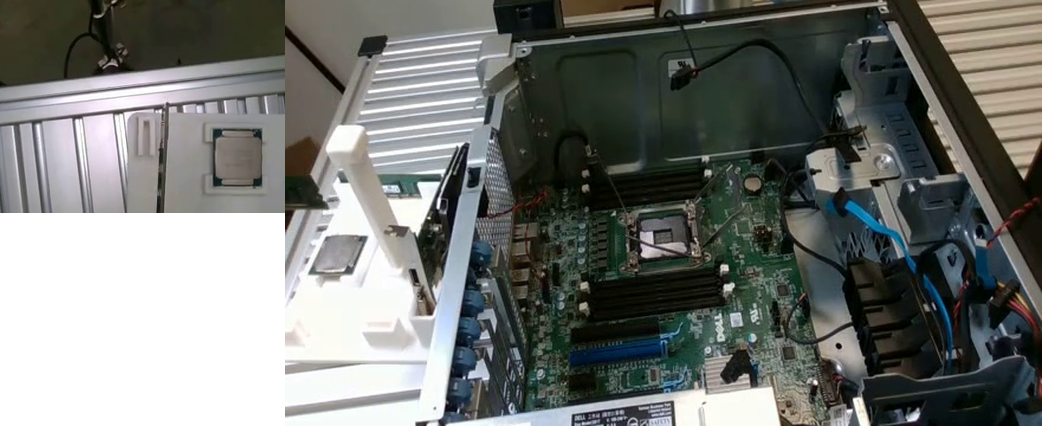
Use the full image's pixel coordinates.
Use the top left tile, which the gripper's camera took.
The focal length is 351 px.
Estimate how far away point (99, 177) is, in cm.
33.6
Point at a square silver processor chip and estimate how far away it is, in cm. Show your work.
Pixel: (238, 159)
Edges: (237, 129), (237, 186)
Apparent size = 186 - 129 = 57 px
True size ~ 5.3 cm
Depth = focal length * true size / apparent size = 351 * 5.3 / 57 = 32.6 cm
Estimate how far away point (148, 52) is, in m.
1.208
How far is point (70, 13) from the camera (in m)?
1.220
